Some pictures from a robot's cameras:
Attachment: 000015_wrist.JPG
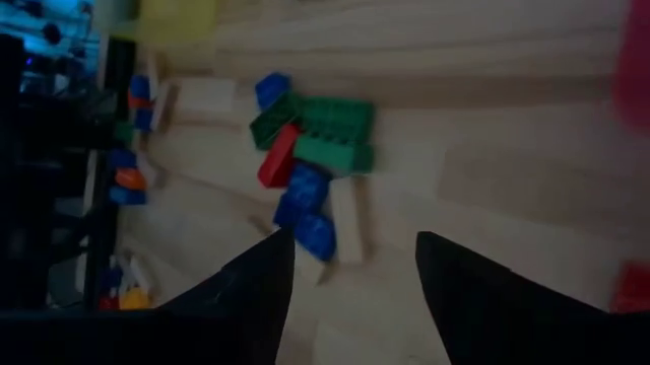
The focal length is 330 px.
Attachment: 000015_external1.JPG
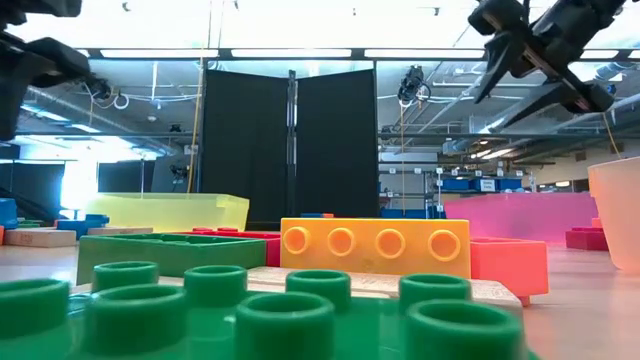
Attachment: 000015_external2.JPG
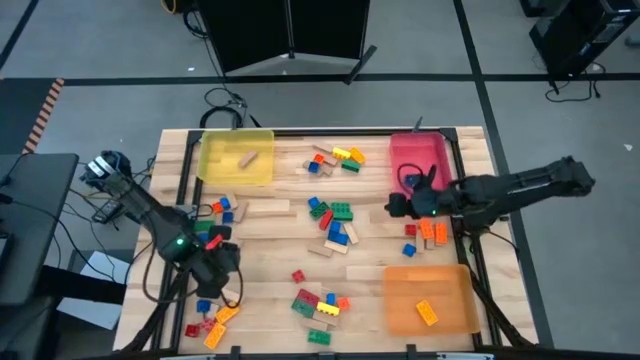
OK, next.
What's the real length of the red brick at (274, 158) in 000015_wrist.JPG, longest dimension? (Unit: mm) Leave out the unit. 65
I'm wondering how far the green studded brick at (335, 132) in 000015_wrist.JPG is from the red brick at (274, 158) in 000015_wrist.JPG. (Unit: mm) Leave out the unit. 67
